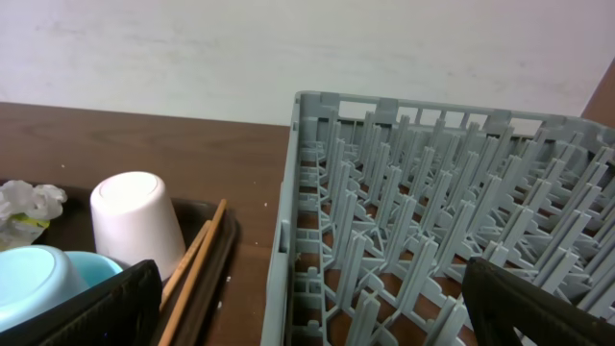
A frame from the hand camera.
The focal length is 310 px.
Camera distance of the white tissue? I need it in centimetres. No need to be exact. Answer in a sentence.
The depth is 31 centimetres.

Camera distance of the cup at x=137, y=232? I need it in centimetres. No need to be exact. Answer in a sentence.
The depth is 25 centimetres.

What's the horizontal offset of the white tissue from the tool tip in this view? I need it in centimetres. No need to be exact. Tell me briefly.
Looks like 27 centimetres to the left.

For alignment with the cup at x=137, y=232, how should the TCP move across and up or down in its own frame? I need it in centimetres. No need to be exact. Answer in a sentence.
Go 14 centimetres to the left and 8 centimetres down.

